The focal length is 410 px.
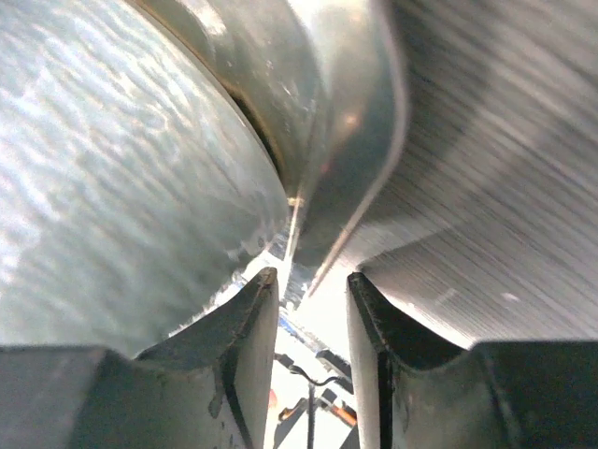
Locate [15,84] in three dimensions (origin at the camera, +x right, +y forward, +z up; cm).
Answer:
(-5.2, 7.6, 2.6)

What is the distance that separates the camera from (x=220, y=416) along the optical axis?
0.07 meters

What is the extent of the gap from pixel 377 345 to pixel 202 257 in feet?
0.14

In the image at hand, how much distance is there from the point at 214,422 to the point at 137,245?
1.51 inches

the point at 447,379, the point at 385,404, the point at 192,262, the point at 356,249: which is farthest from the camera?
the point at 356,249

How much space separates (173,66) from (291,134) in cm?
2.7

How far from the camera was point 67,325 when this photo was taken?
0.08 meters

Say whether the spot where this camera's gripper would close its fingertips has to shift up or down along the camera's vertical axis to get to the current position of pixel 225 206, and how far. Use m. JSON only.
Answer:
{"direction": "up", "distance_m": 0.024}

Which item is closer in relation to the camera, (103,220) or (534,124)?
(534,124)

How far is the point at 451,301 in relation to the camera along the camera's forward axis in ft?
0.36

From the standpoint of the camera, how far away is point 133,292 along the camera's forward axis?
8.4 cm

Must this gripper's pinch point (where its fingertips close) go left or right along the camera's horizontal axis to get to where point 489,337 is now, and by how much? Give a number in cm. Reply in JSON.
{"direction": "right", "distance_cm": 4.9}

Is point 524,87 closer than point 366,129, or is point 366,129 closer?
point 524,87

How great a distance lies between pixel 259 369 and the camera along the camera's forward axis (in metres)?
0.11

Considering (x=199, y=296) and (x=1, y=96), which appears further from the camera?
(x=199, y=296)

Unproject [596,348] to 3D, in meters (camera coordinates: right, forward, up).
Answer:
(0.025, 0.032, -0.010)

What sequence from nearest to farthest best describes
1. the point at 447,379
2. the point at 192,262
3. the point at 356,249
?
the point at 447,379
the point at 192,262
the point at 356,249

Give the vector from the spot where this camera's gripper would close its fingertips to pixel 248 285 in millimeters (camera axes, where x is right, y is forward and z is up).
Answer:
(-20, -26, 1)

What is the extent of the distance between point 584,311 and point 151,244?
0.09m

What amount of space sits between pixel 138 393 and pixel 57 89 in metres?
0.06

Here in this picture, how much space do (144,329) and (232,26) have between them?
0.211 ft

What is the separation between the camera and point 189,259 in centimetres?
9.0

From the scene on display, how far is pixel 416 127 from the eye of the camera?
0.204ft

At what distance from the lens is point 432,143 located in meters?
0.06

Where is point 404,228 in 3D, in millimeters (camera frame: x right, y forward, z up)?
(24, 92, -1)

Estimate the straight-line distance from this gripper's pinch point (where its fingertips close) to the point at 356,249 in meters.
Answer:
0.03

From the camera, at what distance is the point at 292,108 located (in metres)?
0.08
